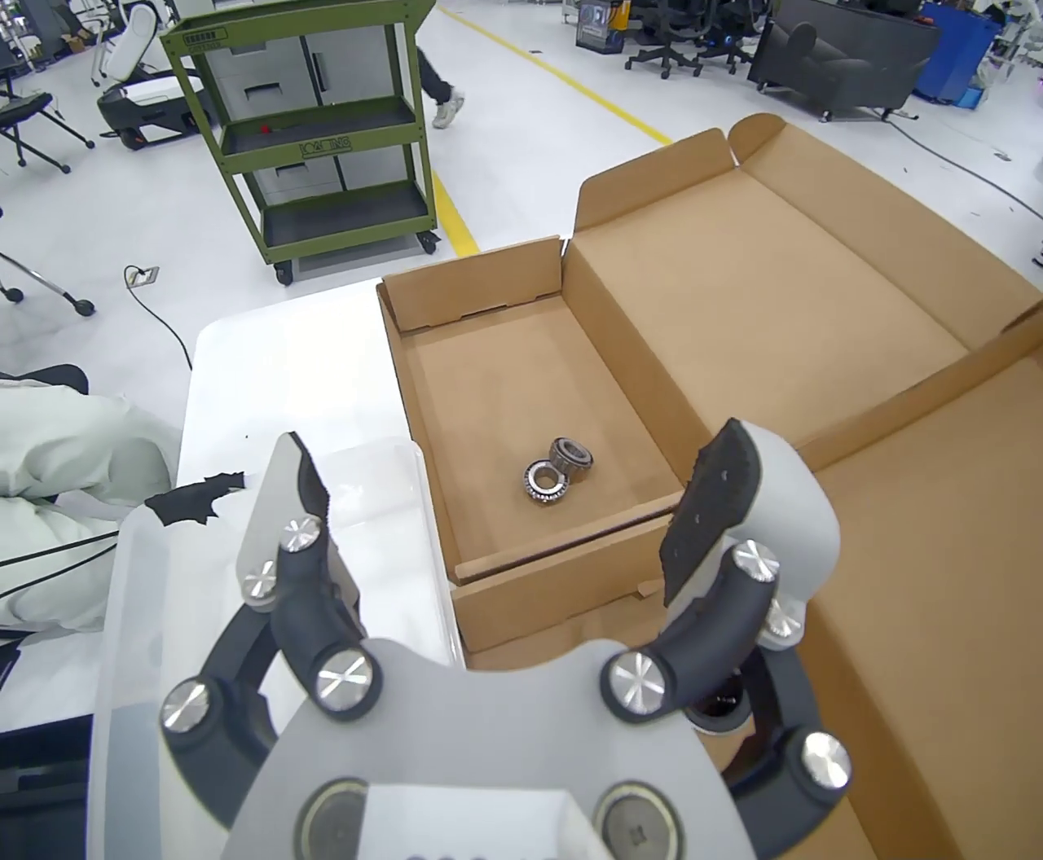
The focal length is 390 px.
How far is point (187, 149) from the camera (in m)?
2.09
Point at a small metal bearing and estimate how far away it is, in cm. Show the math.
Position in the image: (541, 470)
Edge pixels: (526, 468), (561, 496)
Span in the image = sqrt((561 - 526)**2 + (496 - 468)**2) = 45 px
True span ~ 3.7 cm
Distance = focal length * true span / span in the image = 390 * 3.7 / 45 = 32.1 cm
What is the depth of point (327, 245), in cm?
136.4
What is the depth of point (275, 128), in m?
1.18
